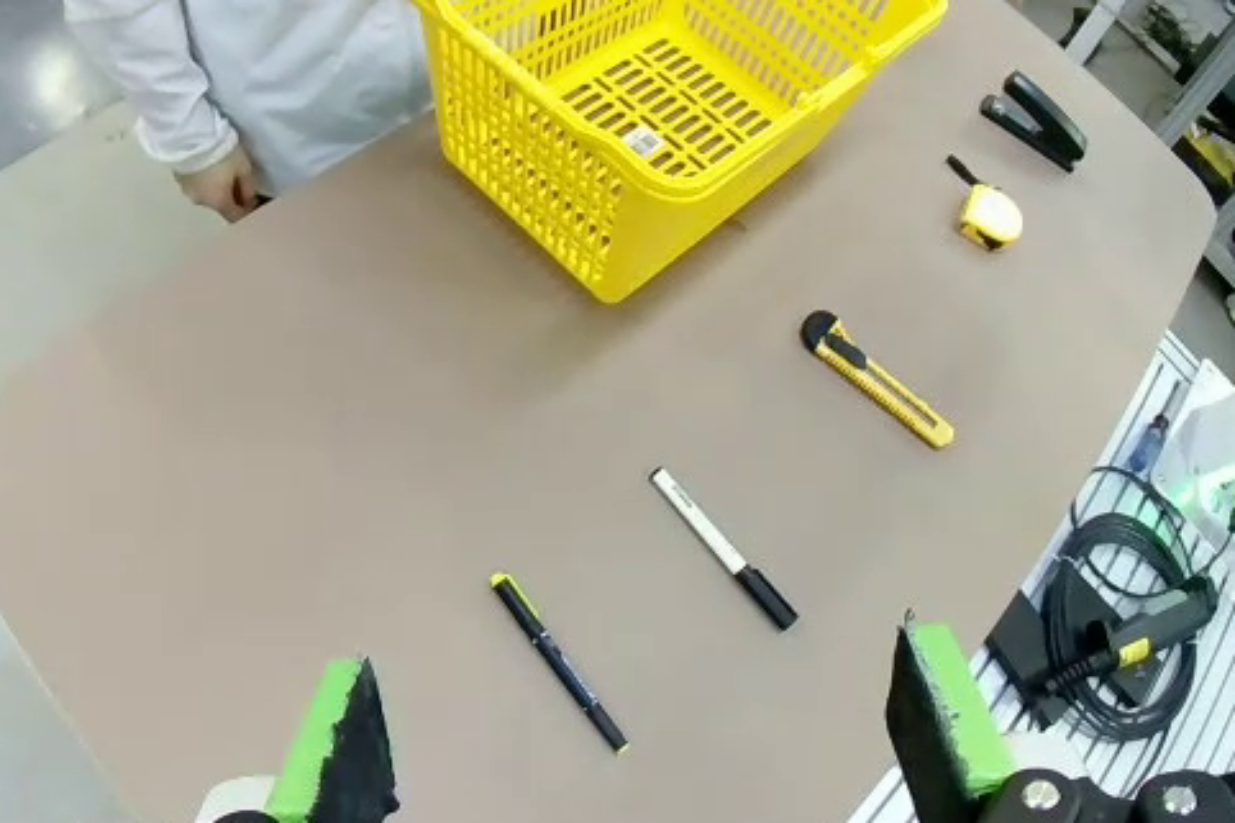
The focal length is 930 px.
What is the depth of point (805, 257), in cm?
73.3
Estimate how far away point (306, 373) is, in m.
0.61
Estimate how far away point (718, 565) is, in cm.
60.1
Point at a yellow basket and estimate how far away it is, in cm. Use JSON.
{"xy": [654, 34], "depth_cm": 81.0}
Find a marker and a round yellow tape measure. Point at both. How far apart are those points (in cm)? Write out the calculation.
Marker: at (757, 585), depth: about 59.0 cm
Round yellow tape measure: at (990, 216), depth: about 76.5 cm
Gap in the image plane: about 37.9 cm
Depth gap = 76.5 - 59.0 = 17.5 cm
Total distance = sqrt(gap in the image plane^2 + depth gap^2) = sqrt(37.9^2 + 17.5^2) = 41.7 cm
